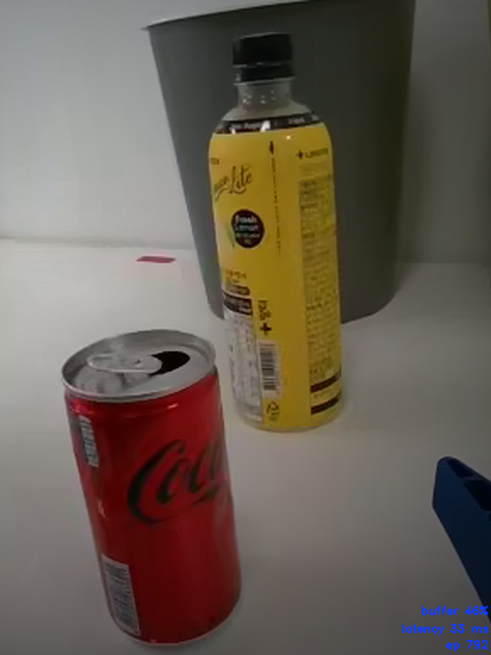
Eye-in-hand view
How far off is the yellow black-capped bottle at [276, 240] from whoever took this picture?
13.0 inches
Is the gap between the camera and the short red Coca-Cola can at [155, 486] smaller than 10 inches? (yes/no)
Yes
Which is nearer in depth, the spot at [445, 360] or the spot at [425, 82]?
The spot at [445, 360]
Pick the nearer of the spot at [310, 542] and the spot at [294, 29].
The spot at [310, 542]
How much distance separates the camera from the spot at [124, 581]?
9.2 inches
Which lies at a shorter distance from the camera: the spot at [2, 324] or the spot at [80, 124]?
The spot at [2, 324]
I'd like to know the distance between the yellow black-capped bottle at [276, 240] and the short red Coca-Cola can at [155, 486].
6.1 inches
